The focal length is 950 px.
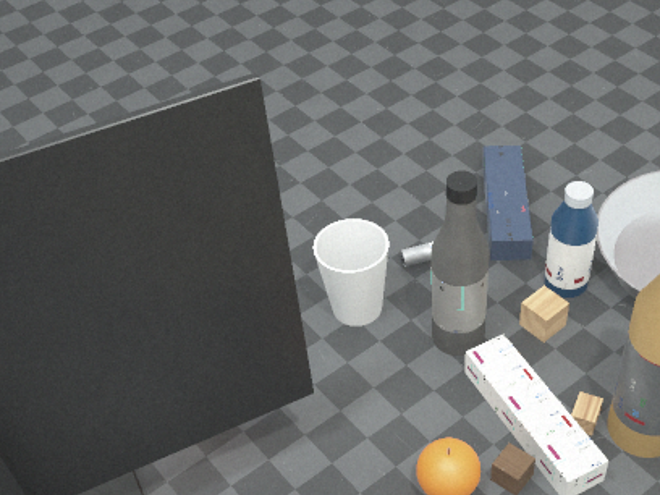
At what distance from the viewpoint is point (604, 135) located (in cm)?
130.1

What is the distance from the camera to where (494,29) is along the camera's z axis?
4.925 ft

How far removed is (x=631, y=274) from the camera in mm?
1110

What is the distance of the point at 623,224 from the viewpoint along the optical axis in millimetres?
1165

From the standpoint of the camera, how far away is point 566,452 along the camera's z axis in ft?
2.973

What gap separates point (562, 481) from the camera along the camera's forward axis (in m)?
0.896

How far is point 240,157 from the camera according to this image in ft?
2.317
